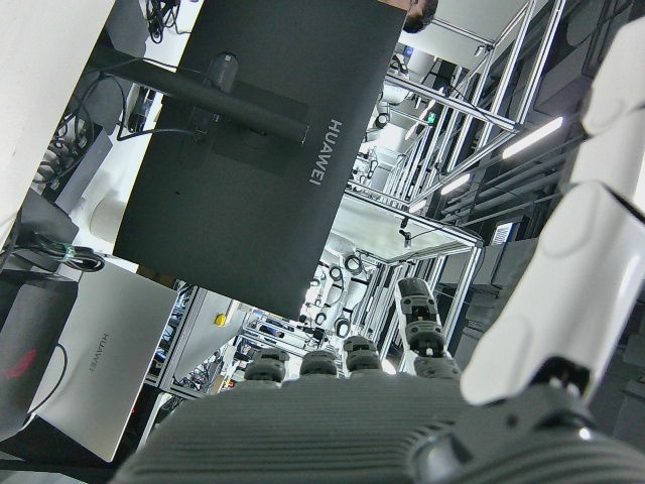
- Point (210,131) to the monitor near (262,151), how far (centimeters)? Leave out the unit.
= 8.9
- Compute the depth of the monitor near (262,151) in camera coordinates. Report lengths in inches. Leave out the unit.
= 28.9
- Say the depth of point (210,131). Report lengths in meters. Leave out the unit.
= 0.737
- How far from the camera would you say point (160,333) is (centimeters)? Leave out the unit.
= 81.8
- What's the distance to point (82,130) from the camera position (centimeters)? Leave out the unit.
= 69.8
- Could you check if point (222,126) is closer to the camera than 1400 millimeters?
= Yep.
